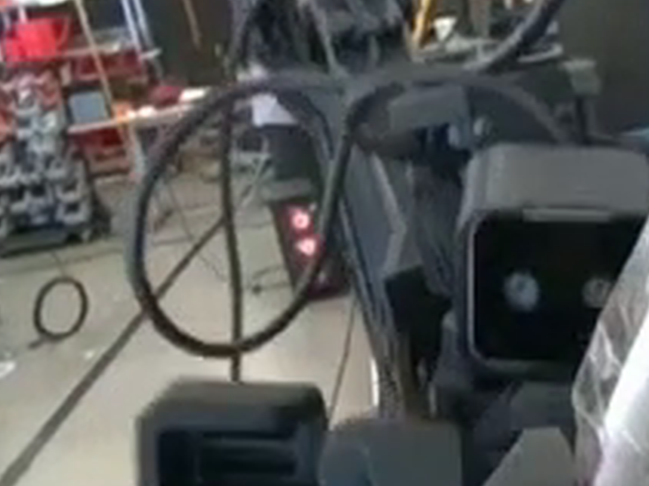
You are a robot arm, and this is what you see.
In three-dimensional space, how far apart are the spot at pixel <515, 466> and the spot at pixel <589, 241>?
A: 0.540 meters
B: 0.124 meters
C: 0.331 meters
D: 0.202 meters
B
depth check: the spot at pixel <589, 241> vs the spot at pixel <545, 469>, which is farther
A: the spot at pixel <545, 469>
B: the spot at pixel <589, 241>
B
So how far is the spot at pixel <509, 293> from the spot at pixel <564, 450>?
A: 0.528 meters
B: 0.122 meters
C: 0.199 meters
D: 0.324 meters
B
So how far away from us is the spot at pixel <515, 466> in this picture?
A: 0.201 meters
B: 0.043 meters
C: 0.093 meters
D: 0.433 meters
C
Range to the spot at pixel <490, 275>?
A: 0.313 meters
B: 0.453 meters
C: 0.655 meters
D: 0.216 meters
D
Is the distance from the camera to the spot at pixel <564, 450> smaller than the distance from the camera to the spot at pixel <509, 293>?
A: Yes
B: No
A
